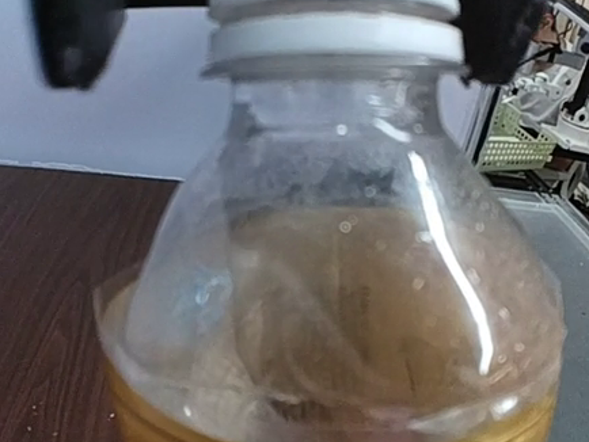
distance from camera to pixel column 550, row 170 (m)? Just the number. 1.105
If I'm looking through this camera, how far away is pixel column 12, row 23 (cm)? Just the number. 59.6
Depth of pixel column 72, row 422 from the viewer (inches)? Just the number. 13.1
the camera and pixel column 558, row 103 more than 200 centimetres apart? no
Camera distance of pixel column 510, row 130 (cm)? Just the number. 103.8
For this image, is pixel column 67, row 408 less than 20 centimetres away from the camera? no
